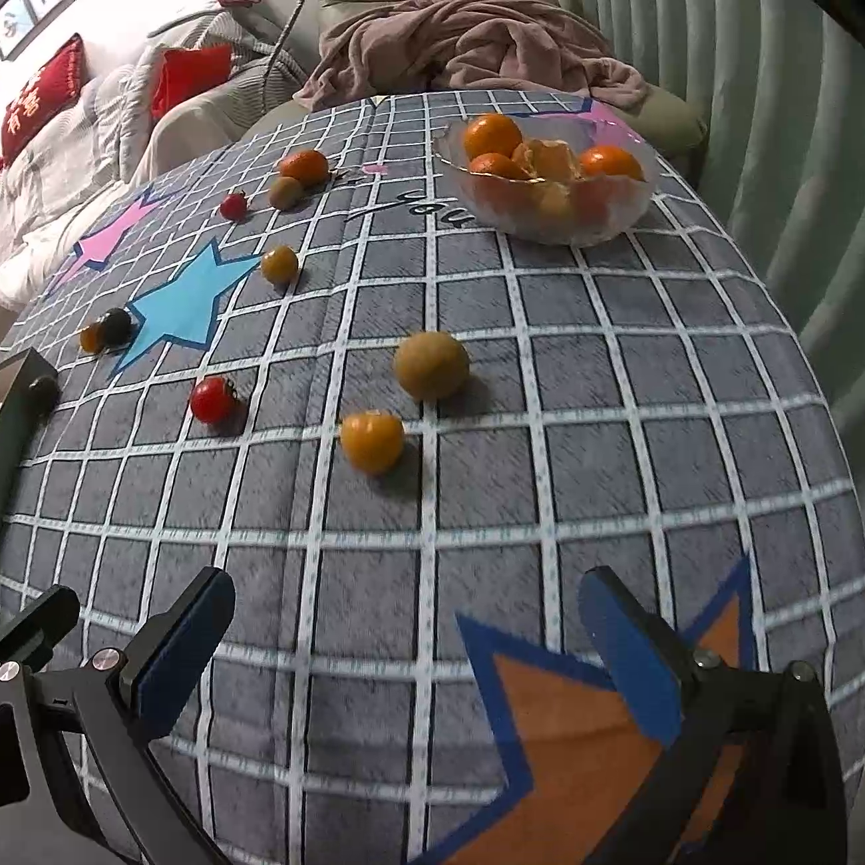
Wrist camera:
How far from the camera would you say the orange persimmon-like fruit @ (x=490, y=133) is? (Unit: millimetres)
176
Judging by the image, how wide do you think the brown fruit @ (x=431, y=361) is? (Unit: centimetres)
2.7
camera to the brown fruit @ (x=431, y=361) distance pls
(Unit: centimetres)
14.0
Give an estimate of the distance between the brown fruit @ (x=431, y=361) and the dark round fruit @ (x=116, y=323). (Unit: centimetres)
22.6
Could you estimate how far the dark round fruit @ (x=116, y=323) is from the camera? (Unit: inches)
8.5
